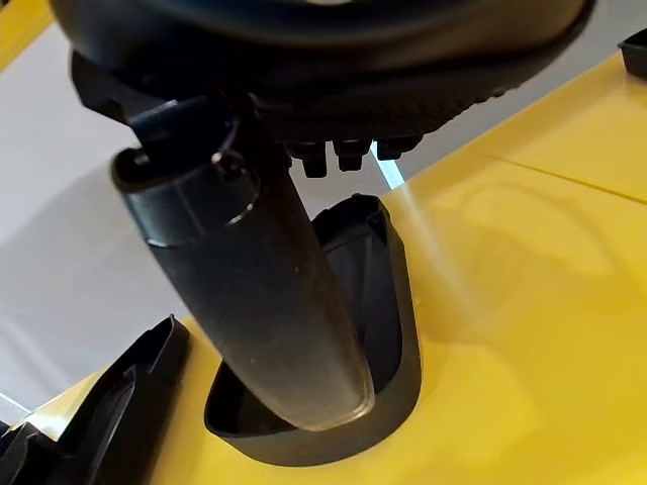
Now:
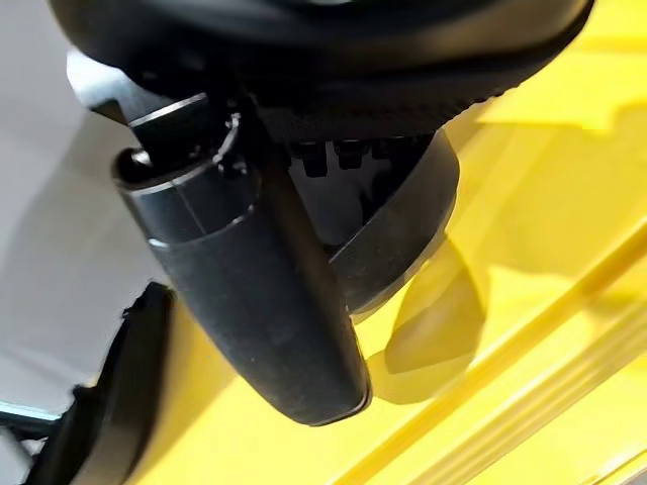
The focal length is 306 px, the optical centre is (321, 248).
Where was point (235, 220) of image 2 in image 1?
on the gripper
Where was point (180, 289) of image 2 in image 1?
on the gripper
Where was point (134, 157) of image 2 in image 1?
on the gripper
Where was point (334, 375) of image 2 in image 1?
on the gripper
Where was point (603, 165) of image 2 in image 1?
out of view
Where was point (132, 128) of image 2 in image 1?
on the gripper
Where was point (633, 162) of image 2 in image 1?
out of view
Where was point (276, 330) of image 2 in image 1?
on the gripper
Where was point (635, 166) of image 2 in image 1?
out of view
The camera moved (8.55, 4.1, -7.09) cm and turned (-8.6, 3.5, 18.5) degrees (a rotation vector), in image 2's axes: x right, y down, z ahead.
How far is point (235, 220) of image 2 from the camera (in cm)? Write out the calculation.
Same point in image 1: it moves with the camera, so can't triangulate
Depth: about 5.8 cm
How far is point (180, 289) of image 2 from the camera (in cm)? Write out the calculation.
Same point in image 1: it moves with the camera, so can't triangulate
Depth: about 6.6 cm
